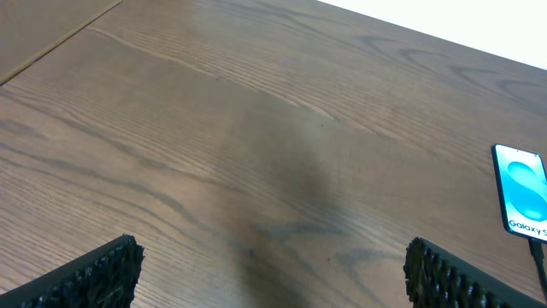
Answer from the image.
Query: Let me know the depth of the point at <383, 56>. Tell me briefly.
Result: Roughly 56.8 cm from the viewpoint.
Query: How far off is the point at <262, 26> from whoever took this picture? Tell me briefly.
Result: It's roughly 58.6 cm from the lens.
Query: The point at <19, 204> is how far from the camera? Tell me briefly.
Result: 34.2 cm, roughly.
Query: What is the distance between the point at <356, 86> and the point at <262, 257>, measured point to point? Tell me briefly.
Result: Around 34.7 cm.
